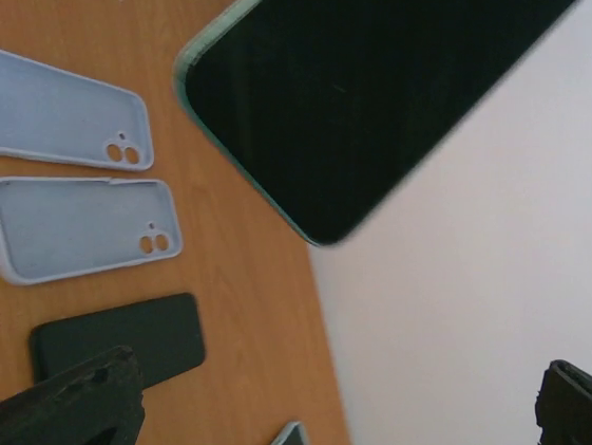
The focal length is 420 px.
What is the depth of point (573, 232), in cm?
48.5
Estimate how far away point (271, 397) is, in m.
0.492
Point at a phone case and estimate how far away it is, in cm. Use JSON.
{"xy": [64, 226], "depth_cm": 31.2}
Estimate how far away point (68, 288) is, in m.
0.310
